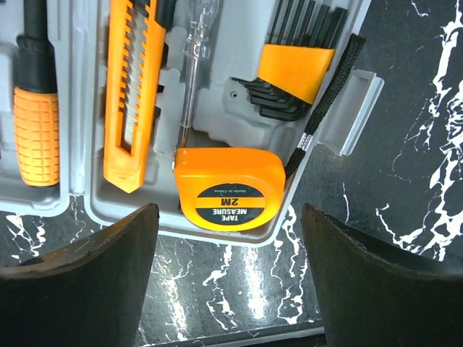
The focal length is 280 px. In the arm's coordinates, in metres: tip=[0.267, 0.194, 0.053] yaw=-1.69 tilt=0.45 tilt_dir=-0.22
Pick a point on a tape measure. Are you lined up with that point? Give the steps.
Tape measure: pixel (230, 187)
Where the gripper would land: (230, 202)
Offset right in the image ≈ 0.000 m
Offset up in the image ≈ 0.010 m
Image right, in the arm's axes = (cos(yaw), sin(yaw)) = (cos(-1.69), sin(-1.69)) = (-0.119, -0.993)
Image up, in the arm's axes = (-sin(yaw), cos(yaw)) = (0.993, -0.119)
Move = offset right * image right + offset up * image up = 0.000 * (-0.119, -0.993) + 0.010 * (0.993, -0.119) = (0.010, -0.001) m
Goal = tip + move = (0.267, 0.194) + (0.010, -0.001) = (0.277, 0.193) m
Distance to move = sqrt(0.010^2 + (-0.001)^2) = 0.010 m
Lined up (within 0.02 m)? 0.010 < 0.02, so yes
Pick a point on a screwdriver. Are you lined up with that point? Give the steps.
Screwdriver: pixel (36, 90)
Where the gripper would land: (230, 202)
Offset right in the image ≈ -0.093 m
Offset up in the image ≈ 0.061 m
Image right, in the arm's axes = (cos(yaw), sin(yaw)) = (cos(-1.69), sin(-1.69)) = (-0.119, -0.993)
Image up, in the arm's axes = (-sin(yaw), cos(yaw)) = (0.993, -0.119)
Move = offset right * image right + offset up * image up = -0.093 * (-0.119, -0.993) + 0.061 * (0.993, -0.119) = (0.072, 0.085) m
Goal = tip + move = (0.267, 0.194) + (0.072, 0.085) = (0.339, 0.279) m
Distance to move = sqrt(0.072^2 + 0.085^2) = 0.111 m
Lined up (within 0.02 m)? 0.111 >= 0.02, so no
